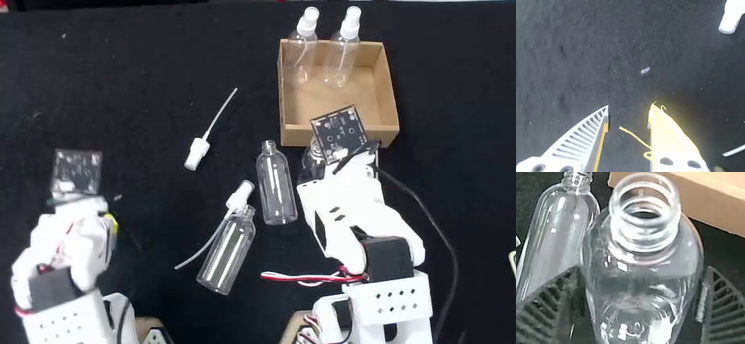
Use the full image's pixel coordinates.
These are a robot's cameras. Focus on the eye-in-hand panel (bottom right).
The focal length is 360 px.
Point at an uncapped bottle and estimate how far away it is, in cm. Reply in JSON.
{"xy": [642, 251], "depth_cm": 11.0}
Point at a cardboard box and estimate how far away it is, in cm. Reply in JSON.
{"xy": [719, 207], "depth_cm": 23.2}
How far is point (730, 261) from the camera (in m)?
0.255
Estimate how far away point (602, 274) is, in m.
0.120
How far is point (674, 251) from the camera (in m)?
0.114
